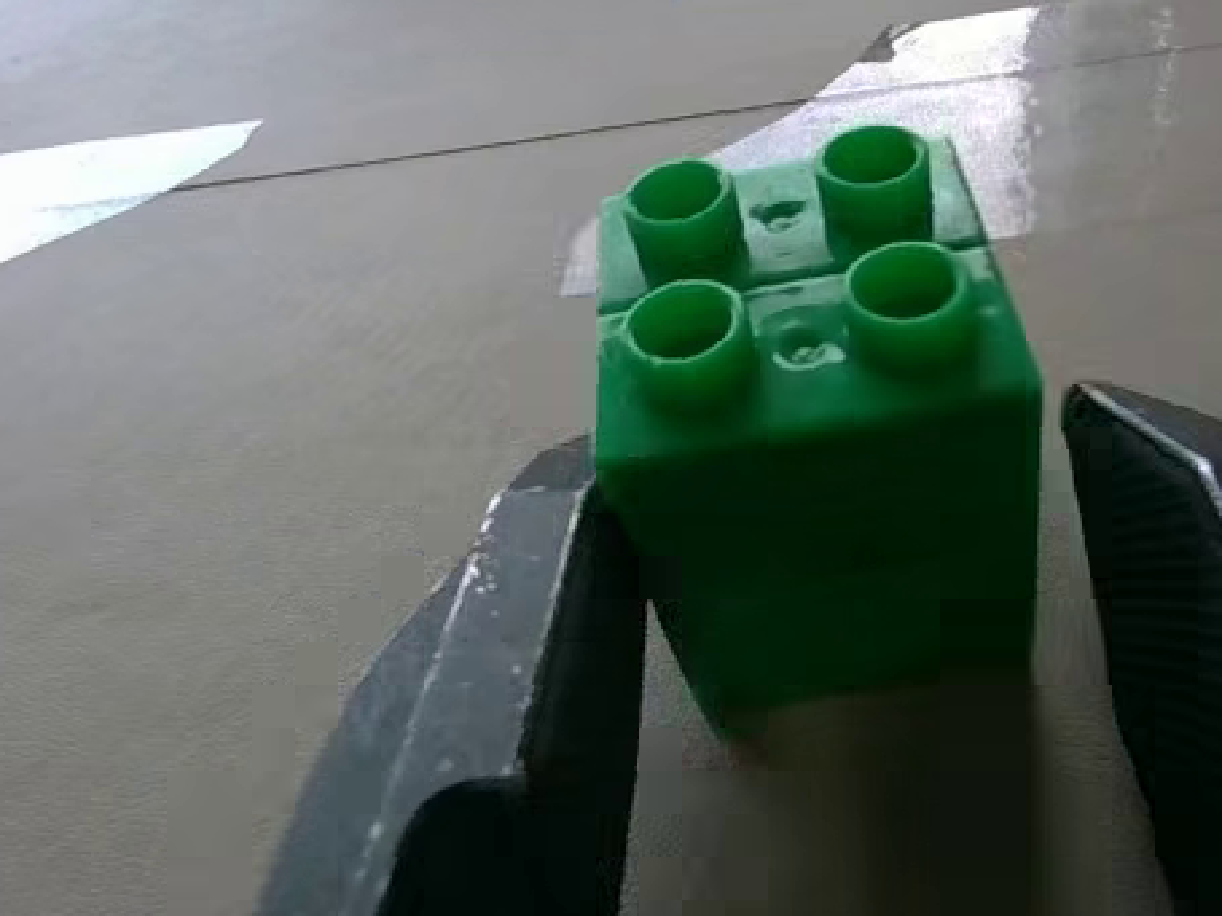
Prompt: What would you say the width of the green cube is? Report lengths in cm. Number only.
Response: 3.1

Prompt: Work out how far the green cube is from the camera's viewpoint. Report lengths in cm. Number only.
Response: 7.5

Prompt: What's the real length of the green cube, longest dimension? Report lengths in cm. Number only.
Response: 4.7

